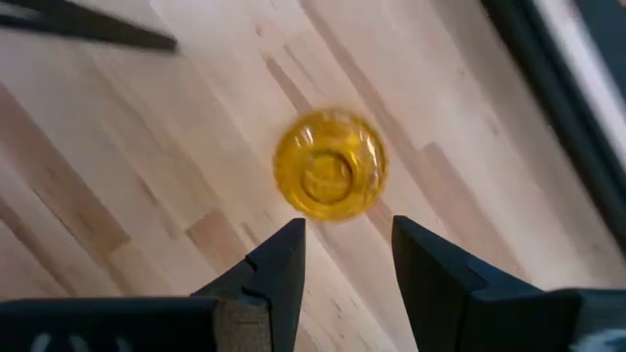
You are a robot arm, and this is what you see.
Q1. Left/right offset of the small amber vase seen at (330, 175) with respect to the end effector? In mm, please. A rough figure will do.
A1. Left by 6 millimeters.

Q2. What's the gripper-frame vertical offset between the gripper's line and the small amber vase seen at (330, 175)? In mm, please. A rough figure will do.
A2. Up by 4 millimeters.

